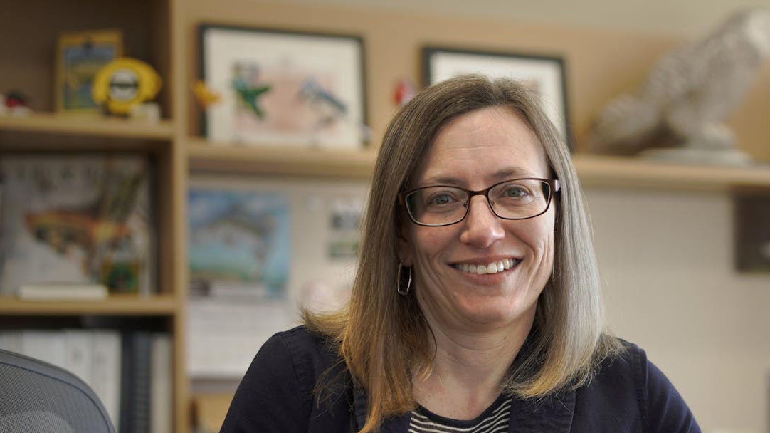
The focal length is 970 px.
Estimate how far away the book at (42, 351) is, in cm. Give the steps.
Endpoints: (19, 351), (65, 351)
Actual span ≈ 10.0 cm
Span in pixels = 65 - 19 = 46 px
Distance from the camera = focal length × actual span / span in pixels = 970 × 10.0 / 46 = 210.9 cm
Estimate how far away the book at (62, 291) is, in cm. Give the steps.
Endpoints: (16, 291), (108, 291)
Actual span ≈ 19.9 cm
Span in pixels = 108 - 16 = 92 px
Distance from the camera = focal length × actual span / span in pixels = 970 × 19.9 / 92 = 209.8 cm
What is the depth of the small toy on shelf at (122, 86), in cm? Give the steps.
Endpoints: (92, 86), (161, 86)
Actual span ≈ 15.2 cm
Span in pixels = 161 - 92 = 69 px
Distance from the camera = focal length × actual span / span in pixels = 970 × 15.2 / 69 = 213.7 cm
